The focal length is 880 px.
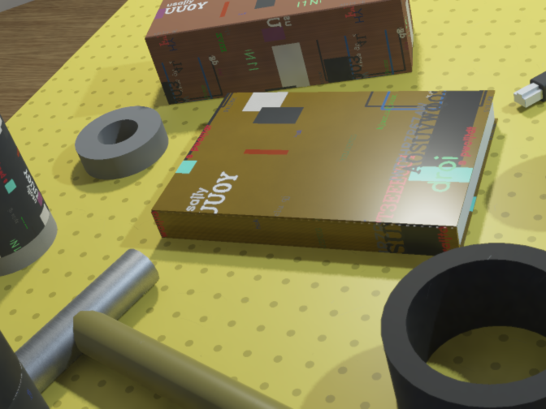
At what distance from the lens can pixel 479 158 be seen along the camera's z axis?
1.807ft

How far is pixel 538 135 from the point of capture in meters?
0.570

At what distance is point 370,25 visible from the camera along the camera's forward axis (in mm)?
642

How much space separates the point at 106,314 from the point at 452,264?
204mm

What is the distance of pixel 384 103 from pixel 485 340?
8.04 inches

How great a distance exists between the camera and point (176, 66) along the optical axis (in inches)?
27.07

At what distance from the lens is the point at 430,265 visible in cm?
43.3

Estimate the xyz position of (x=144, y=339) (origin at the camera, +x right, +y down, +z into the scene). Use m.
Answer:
(-0.070, 0.073, 0.476)

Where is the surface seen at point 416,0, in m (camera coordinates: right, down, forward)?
(0.122, -0.174, 0.750)

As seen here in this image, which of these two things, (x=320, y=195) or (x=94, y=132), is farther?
(x=94, y=132)

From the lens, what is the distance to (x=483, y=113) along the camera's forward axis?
0.562m

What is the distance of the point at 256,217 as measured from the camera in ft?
1.762

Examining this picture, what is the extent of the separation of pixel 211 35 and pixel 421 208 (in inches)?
9.61

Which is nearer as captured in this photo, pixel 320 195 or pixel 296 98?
pixel 320 195

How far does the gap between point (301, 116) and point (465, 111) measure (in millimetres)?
112

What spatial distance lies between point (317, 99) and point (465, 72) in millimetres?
115

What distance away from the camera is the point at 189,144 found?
2.167 ft

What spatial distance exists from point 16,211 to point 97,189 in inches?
3.25

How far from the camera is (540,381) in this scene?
366mm

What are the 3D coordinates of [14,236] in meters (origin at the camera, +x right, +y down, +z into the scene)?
(-0.169, 0.021, 0.576)
